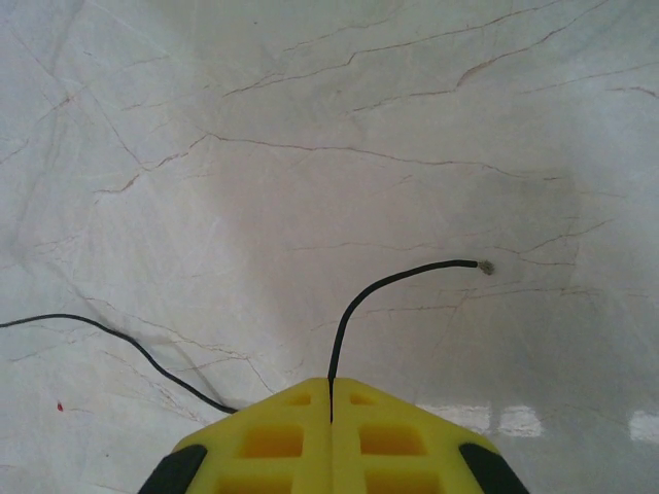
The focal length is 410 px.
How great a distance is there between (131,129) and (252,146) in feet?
0.201

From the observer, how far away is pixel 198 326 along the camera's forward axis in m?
0.163

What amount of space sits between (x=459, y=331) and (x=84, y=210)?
0.169 m

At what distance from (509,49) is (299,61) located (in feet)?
0.212

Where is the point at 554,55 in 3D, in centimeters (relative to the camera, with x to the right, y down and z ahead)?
(6.0, -5.1, 10.5)

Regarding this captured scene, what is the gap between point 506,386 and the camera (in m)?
0.117

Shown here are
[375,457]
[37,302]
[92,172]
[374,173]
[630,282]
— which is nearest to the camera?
[375,457]

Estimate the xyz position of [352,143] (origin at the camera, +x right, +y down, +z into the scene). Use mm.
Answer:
(9, -34, 129)

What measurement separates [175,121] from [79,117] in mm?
57

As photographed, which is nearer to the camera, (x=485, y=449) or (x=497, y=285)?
(x=485, y=449)

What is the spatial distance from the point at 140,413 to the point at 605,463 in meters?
0.176

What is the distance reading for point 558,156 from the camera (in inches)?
4.19

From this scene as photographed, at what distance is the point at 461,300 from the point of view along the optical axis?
0.393 ft

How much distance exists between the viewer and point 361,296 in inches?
5.23

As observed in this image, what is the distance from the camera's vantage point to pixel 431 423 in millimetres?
70

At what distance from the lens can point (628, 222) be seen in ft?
0.333

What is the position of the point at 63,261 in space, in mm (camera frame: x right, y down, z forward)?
(-126, 6, 194)

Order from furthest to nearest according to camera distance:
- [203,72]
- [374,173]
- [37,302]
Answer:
[37,302], [203,72], [374,173]

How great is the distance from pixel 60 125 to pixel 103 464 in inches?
6.44

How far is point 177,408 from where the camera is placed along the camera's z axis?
171 millimetres

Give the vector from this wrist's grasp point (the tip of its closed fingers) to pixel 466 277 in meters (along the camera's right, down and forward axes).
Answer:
(0.040, -0.027, 0.026)

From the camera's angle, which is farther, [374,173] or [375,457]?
[374,173]

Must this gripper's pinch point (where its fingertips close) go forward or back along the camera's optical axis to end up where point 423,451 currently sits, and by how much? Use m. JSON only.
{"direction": "back", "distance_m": 0.027}

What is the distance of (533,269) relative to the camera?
0.111 m

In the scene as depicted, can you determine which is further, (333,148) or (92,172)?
(92,172)

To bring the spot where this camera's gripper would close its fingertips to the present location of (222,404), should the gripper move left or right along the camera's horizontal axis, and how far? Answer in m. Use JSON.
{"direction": "left", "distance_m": 0.042}

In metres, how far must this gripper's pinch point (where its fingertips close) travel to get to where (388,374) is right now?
0.043
